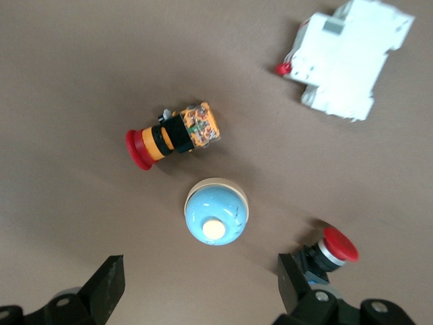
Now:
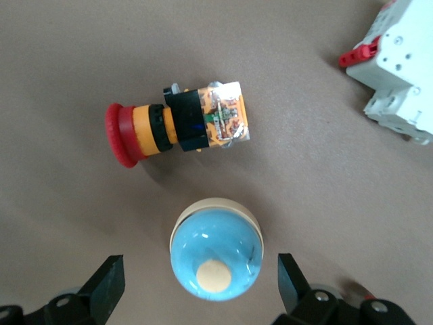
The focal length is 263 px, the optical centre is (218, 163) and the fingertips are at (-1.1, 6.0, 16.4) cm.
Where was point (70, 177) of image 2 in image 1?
[109, 181]
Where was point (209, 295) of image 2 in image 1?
[213, 242]
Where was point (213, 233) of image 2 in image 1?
[210, 202]
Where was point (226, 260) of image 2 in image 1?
[220, 218]
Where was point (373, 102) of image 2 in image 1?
[304, 95]
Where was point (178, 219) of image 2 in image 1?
[187, 196]
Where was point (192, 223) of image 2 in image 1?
[196, 198]
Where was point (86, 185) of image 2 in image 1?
[121, 185]
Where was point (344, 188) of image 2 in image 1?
[298, 155]
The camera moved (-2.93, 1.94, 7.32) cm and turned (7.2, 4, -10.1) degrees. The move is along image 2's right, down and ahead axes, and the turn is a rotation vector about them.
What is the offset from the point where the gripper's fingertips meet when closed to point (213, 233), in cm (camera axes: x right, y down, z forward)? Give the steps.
Match in image 1: (210, 202)
Lens distortion: small
Corrected for the turn = (210, 202) rotated by (-7.2, -4, 10.1) degrees = (181, 233)
Disparity in x = 181 − 213 = -32 px
Pixels from centre = 181 − 218 = -37 px
Depth = (focal length × move right − pixels from centre × move ahead) / disparity = (263 × (-2.93) − (-37) × 7.32) / (-32) = (-770.59 − (-270.84)) / (-32) = -499.75 / (-32) = 15.6 cm
Right of the camera = (x − centre x) × depth / focal length = (213 − 218) × 15.6 / 263 = -0.3 cm
Down from the camera = (y − centre y) × depth / focal length = (233 − 163) × 15.6 / 263 = 4.2 cm
Offset = (right, down, depth) − fingertips = (-0.3, 4.2, 15.6) − (-1.1, 6.0, 16.4) = (0.8, -1.8, -0.8) cm
Between the fingers? no
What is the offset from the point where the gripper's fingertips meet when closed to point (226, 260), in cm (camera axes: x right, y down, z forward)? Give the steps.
Match in image 1: (220, 218)
Lens distortion: small
Corrected for the turn = (220, 218) rotated by (-7.2, -4, 10.1) degrees = (188, 252)
Disparity in x = 188 − 226 = -38 px
Pixels from centre = 188 − 218 = -30 px
Depth = (focal length × move right − pixels from centre × move ahead) / disparity = (263 × (-2.93) − (-30) × 7.32) / (-38) = (-770.59 − (-219.6)) / (-38) = -550.99 / (-38) = 14.5 cm
Right of the camera = (x − centre x) × depth / focal length = (226 − 218) × 14.5 / 263 = 0.4 cm
Down from the camera = (y − centre y) × depth / focal length = (260 − 163) × 14.5 / 263 = 5.3 cm
Offset = (right, down, depth) − fingertips = (0.4, 5.3, 14.5) − (-1.1, 6.0, 16.4) = (1.5, -0.7, -1.9) cm
Between the fingers? yes
